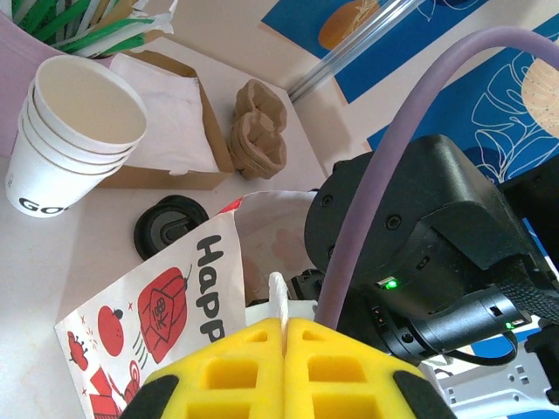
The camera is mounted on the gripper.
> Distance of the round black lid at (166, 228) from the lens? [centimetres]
43.4
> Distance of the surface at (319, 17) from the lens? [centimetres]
78.5
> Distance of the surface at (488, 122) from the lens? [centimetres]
73.5
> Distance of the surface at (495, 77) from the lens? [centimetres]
72.6
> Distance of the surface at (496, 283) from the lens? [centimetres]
14.1
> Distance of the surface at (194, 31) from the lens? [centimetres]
69.0
